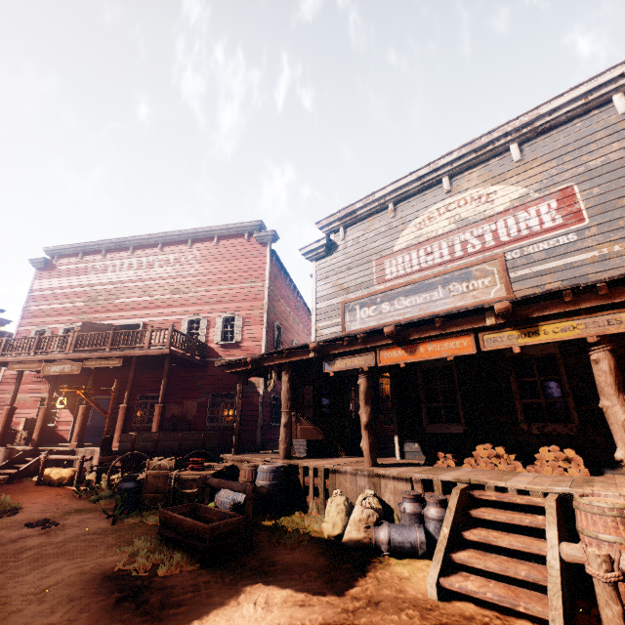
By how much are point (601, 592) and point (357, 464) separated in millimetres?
4802

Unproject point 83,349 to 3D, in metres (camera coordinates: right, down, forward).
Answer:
(-10.18, 1.63, 13.89)

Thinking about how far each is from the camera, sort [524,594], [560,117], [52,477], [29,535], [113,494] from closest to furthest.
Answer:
[524,594]
[29,535]
[560,117]
[113,494]
[52,477]

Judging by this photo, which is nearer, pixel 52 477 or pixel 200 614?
pixel 200 614

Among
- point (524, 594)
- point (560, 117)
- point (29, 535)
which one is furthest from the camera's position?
point (560, 117)

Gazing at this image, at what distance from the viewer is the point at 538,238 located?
698 centimetres

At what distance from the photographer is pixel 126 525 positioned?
6152 millimetres

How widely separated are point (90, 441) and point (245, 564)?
17.7m

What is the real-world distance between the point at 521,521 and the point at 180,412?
14.7 metres

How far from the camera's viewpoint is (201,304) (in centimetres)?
1719

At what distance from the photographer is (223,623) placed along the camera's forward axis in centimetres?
310

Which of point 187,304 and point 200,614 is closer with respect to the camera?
point 200,614

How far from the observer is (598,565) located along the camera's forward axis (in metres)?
2.41

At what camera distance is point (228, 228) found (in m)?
18.2

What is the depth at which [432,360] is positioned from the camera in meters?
7.82

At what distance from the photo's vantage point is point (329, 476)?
679 centimetres

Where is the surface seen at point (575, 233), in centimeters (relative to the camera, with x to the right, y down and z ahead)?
(552, -165, 656)

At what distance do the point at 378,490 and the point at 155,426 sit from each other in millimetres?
9921

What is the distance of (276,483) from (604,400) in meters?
6.12

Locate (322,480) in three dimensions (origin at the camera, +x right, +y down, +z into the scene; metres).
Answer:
(0.22, 3.69, 6.84)

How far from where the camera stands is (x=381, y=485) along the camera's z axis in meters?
5.99

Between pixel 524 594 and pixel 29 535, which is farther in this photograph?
pixel 29 535

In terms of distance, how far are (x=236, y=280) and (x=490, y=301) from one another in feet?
45.8
